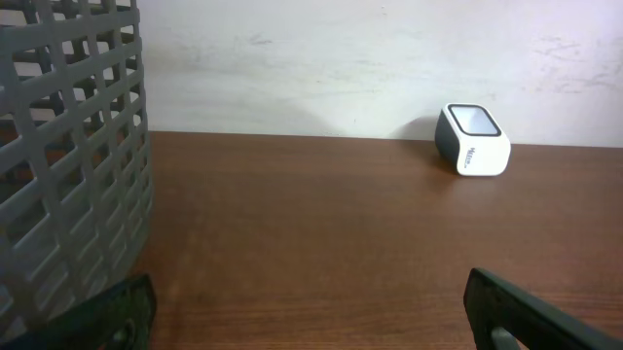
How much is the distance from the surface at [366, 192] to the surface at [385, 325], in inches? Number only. 8.5
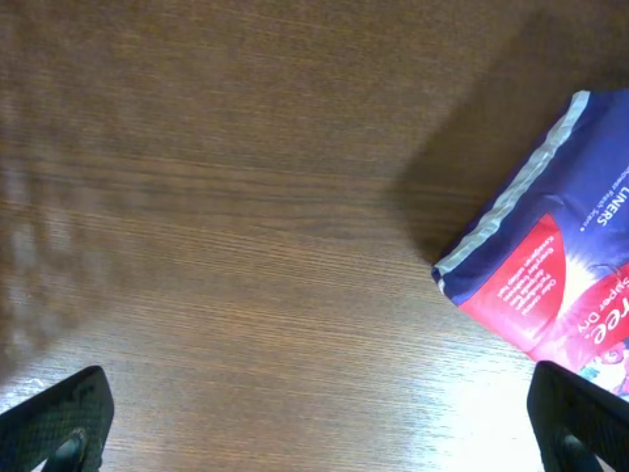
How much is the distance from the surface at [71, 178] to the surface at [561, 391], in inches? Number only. 10.5
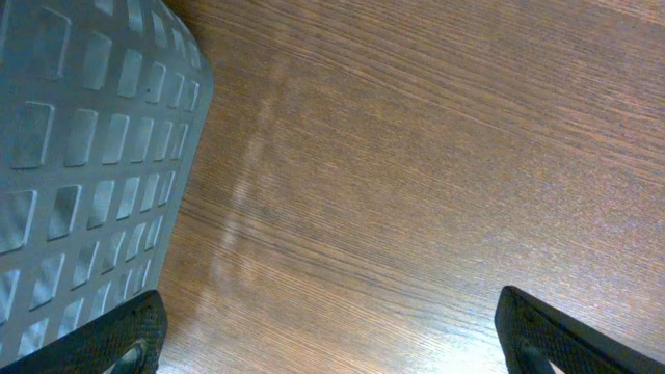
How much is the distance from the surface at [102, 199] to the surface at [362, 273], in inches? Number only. 7.7
